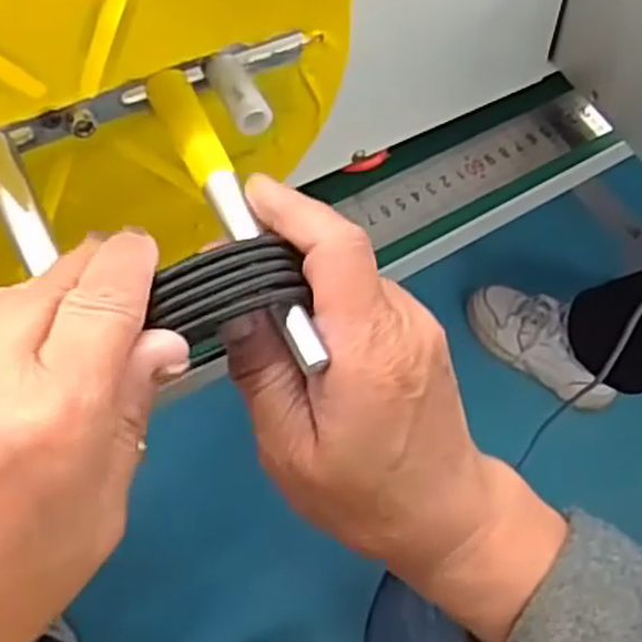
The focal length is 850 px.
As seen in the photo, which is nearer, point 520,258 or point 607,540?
point 607,540

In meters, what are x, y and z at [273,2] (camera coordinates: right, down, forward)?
(-0.015, -0.105, 0.280)

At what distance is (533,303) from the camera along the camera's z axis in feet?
4.013

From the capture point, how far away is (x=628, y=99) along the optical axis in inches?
17.23

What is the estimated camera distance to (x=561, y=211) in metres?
1.227

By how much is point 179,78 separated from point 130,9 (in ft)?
0.100

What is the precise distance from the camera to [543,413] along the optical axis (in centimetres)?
126.1

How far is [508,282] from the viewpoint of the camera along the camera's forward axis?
50.65 inches

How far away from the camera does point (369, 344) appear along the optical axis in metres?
0.234

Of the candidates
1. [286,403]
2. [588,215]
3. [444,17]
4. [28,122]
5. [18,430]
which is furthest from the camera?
[588,215]

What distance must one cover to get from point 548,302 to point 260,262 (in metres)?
1.027

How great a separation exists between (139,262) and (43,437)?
61mm

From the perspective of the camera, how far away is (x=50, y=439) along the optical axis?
0.588ft

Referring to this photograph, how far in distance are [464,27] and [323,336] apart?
26.0 centimetres

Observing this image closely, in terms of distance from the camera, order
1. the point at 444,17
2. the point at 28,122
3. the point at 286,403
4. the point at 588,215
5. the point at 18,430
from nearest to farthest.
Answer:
the point at 18,430
the point at 286,403
the point at 28,122
the point at 444,17
the point at 588,215

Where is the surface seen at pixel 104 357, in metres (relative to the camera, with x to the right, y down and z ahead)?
(-0.049, 0.008, 0.197)

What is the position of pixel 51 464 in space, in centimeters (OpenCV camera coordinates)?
(-5.5, 2.9, 18.0)

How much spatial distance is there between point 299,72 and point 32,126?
0.313 feet

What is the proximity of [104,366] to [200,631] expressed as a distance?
0.966 metres

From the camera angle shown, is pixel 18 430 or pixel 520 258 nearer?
pixel 18 430

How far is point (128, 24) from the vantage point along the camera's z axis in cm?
26.3

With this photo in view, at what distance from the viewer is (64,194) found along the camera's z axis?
308 millimetres
